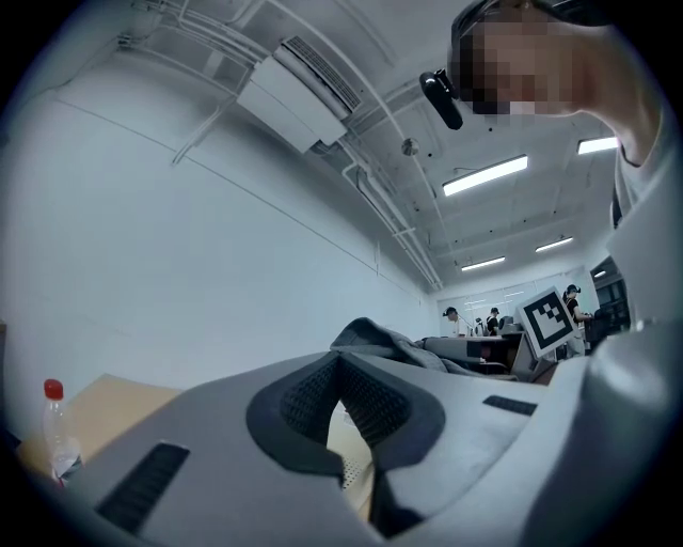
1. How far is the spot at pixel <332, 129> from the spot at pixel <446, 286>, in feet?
18.8
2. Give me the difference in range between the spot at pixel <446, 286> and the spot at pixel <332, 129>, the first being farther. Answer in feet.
12.6
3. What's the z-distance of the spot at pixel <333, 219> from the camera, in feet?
6.5
